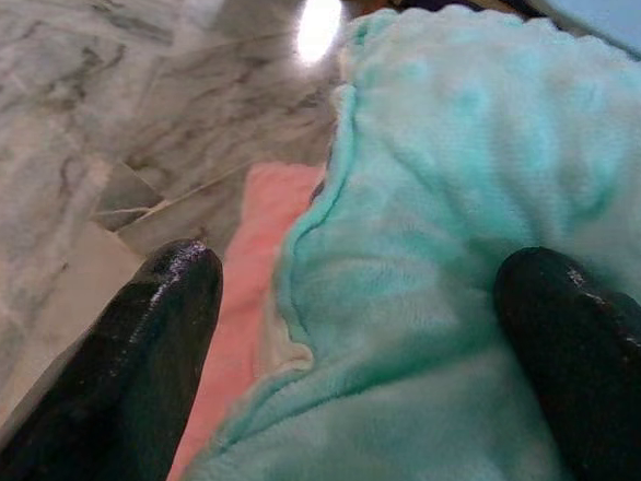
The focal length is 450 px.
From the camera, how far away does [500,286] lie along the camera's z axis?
3.68 inches

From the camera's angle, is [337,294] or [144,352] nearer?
[144,352]

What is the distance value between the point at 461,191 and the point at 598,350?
0.046 m

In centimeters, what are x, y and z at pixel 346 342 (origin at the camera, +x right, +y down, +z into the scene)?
(0.5, 2.1, 8.9)

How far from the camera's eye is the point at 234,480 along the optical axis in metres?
0.071

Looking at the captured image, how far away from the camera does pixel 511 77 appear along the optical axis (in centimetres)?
10.8

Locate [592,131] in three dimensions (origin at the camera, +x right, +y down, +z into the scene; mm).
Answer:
(59, -24, 95)

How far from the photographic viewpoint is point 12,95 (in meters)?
0.741

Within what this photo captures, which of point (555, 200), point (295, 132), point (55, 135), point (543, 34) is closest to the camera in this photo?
point (555, 200)

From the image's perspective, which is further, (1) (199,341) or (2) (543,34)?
(2) (543,34)

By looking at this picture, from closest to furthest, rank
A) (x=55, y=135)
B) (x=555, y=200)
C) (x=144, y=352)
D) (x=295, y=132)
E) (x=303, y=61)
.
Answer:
(x=144, y=352) → (x=555, y=200) → (x=55, y=135) → (x=295, y=132) → (x=303, y=61)

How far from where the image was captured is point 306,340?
0.090 m

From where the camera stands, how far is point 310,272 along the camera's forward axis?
0.102 metres

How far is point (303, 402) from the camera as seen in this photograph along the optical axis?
3.13 inches

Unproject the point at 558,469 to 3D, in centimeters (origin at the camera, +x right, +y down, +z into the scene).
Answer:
(3.9, 3.8, 7.2)

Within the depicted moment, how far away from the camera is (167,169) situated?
74.1cm

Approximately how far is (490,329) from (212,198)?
678 millimetres

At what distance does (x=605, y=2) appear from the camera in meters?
0.206

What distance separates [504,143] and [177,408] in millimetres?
87

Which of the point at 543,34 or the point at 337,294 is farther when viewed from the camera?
the point at 543,34

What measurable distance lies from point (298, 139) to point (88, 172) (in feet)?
1.295

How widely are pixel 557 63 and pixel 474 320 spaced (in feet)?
0.228
